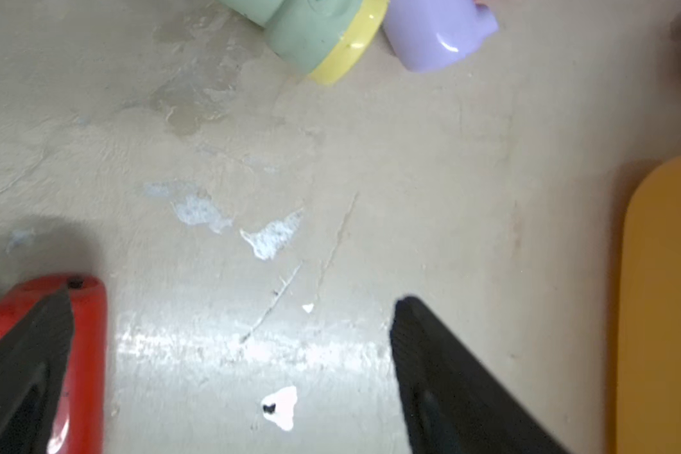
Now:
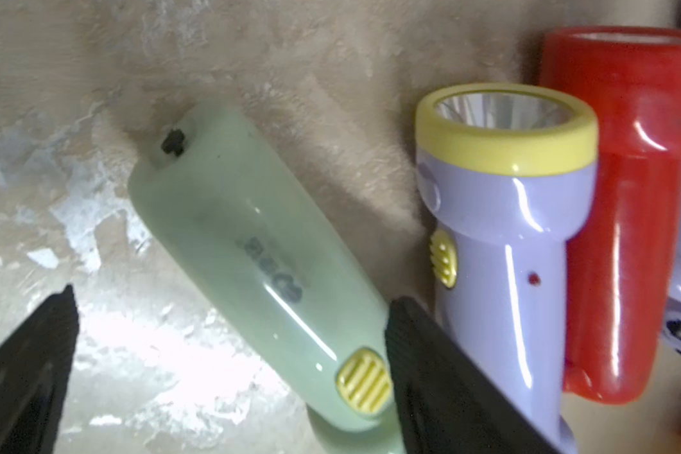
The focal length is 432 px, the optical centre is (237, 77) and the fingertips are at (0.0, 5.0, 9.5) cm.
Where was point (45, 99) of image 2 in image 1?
out of view
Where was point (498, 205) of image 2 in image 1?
out of view
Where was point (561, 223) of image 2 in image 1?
out of view
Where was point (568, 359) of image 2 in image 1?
out of view
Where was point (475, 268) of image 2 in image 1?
out of view
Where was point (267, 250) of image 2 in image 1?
out of view
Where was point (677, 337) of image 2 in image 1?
out of view
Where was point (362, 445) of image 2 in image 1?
[285, 9]
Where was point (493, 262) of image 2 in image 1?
out of view
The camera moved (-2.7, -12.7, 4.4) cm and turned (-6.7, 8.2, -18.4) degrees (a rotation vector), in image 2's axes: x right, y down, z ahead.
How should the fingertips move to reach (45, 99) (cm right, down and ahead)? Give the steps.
Match in image 1: out of view, so can't triangulate
Depth by eye ≈ 11.4 cm
Right of the camera = (x - centre x) · depth / focal length = (45 - 237) · 11.4 / 432 = -5.1 cm
Down from the camera = (y - centre y) · depth / focal length = (99 - 77) · 11.4 / 432 = 0.6 cm
Offset = (right, down, depth) - fingertips = (-5.1, 0.6, 11.4) - (0.0, 5.0, 9.5) = (-5.1, -4.4, 1.9) cm
Is that point where the fingertips would close? no
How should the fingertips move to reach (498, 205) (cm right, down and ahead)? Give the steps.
Match in image 1: out of view, so can't triangulate
Depth by eye ≈ 11.6 cm
Right of the camera ≈ 7.0 cm
Down from the camera ≈ 3.2 cm
Offset = (right, down, depth) - fingertips = (7.0, 3.2, 11.6) - (0.0, 5.0, 9.5) = (7.0, -1.8, 2.1) cm
Is that point where the fingertips would close? no
